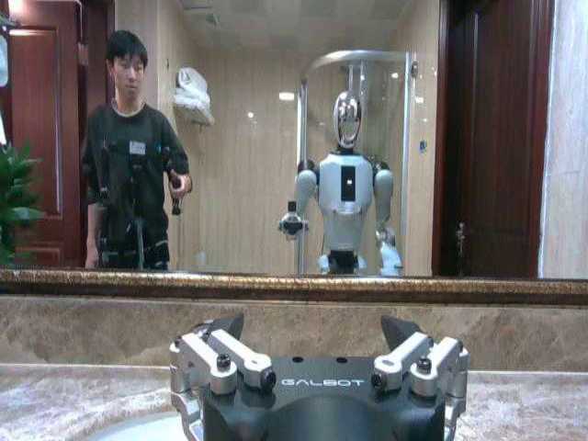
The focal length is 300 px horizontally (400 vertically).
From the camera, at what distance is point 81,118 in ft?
6.144

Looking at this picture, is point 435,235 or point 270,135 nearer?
point 435,235

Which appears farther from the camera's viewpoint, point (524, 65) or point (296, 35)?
point (296, 35)

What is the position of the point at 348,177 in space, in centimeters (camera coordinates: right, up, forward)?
(24.2, 16.3, 146.8)

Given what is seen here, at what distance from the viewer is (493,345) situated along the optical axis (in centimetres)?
73.0

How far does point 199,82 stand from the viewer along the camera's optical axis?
251.1 centimetres

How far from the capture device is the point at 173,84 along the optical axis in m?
2.283

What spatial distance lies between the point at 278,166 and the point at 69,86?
5.310ft

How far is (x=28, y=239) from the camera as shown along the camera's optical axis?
1.804 m

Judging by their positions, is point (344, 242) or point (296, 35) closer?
point (344, 242)

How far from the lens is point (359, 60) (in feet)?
7.963

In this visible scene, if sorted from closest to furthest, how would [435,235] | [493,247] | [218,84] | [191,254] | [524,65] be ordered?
[524,65]
[493,247]
[435,235]
[191,254]
[218,84]

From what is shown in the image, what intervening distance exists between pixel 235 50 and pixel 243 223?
4.149 ft

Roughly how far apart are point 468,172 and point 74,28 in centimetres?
246.9

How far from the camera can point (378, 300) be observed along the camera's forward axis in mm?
727

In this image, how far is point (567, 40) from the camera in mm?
1096

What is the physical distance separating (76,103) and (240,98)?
1.346m

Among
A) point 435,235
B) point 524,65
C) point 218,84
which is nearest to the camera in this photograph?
point 524,65

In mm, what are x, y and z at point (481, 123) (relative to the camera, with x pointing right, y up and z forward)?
(979, 395, 1588)

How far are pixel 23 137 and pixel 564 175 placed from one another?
2767 millimetres

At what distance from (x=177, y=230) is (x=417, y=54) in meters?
2.067

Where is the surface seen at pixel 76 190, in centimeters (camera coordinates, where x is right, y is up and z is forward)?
(-141.1, 14.5, 184.4)

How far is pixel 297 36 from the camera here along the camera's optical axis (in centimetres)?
275.6
